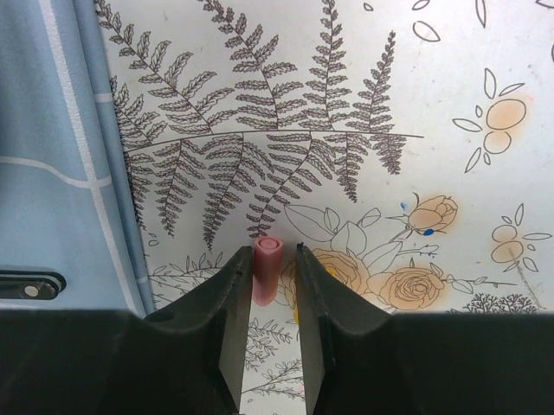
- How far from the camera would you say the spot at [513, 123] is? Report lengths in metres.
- 0.118 meters
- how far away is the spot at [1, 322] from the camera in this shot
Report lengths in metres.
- 0.035 meters
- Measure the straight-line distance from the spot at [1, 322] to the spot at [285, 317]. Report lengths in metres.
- 0.147 meters
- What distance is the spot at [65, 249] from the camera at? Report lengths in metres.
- 0.153 meters
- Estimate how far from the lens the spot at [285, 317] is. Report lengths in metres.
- 0.172 meters
